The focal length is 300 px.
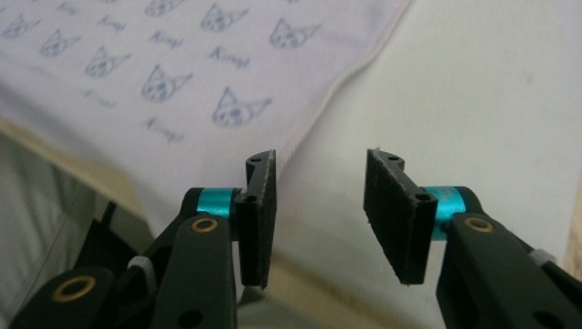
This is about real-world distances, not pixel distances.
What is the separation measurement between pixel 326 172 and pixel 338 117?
2.8 cm

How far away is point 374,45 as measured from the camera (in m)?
0.155

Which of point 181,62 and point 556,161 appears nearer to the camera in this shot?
point 556,161

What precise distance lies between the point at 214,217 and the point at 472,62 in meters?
0.148

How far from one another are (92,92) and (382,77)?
0.530ft

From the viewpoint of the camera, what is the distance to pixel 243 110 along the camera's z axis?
14.4cm

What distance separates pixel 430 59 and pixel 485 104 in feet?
0.116

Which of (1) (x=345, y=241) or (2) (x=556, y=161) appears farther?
(2) (x=556, y=161)

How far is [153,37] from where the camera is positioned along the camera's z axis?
190 mm

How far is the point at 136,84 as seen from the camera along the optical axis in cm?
17.0

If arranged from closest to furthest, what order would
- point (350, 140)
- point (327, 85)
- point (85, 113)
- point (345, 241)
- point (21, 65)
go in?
point (345, 241) < point (350, 140) < point (327, 85) < point (85, 113) < point (21, 65)

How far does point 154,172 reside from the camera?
5.01 inches

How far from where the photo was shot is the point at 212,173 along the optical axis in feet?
0.400

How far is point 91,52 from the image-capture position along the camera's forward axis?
19.1 centimetres

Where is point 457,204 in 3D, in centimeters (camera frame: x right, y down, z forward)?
(4.1, 1.0, 7.3)

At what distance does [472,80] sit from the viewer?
0.144 meters

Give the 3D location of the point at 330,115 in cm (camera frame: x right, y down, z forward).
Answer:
(1.7, -2.1, 12.9)

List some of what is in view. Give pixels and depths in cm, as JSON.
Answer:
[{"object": "cloth", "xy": [170, 76], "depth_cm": 16.9}]
